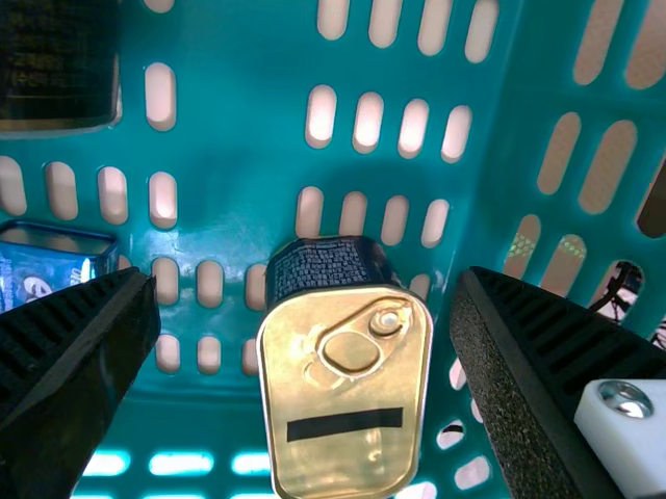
Question: how far away is point column 617, row 126 from the black can located at column 58, row 62
Options: 14.2 cm | 119.6 cm | 28.9 cm | 58.8 cm
Answer: 14.2 cm

Question: how far away is point column 207, row 314 from point column 351, row 353
Options: 70.0 cm | 33.1 cm | 7.4 cm | 15.7 cm
Answer: 7.4 cm

Question: how far away is point column 364, row 377 from point column 523, row 94
Options: 1.9 cm | 6.3 cm | 11.4 cm | 3.4 cm
Answer: 11.4 cm

Question: how far away is point column 204, row 458 from point column 478, row 473
Options: 11.4 cm | 7.5 cm | 4.9 cm | 3.2 cm
Answer: 11.4 cm

Question: Along the viewing direction, how far away is the black can located at column 58, row 62?
Options: 9.0 cm | 19.6 cm
Answer: 9.0 cm

Question: I want to know how far point column 364, row 377 is from the camera.
Options: 26.4 cm | 7.2 cm | 13.8 cm
Answer: 13.8 cm

Question: Give the depth of point column 351, row 353 relative to the camera.
Options: 7.8 cm | 13.3 cm | 22.7 cm
Answer: 13.3 cm

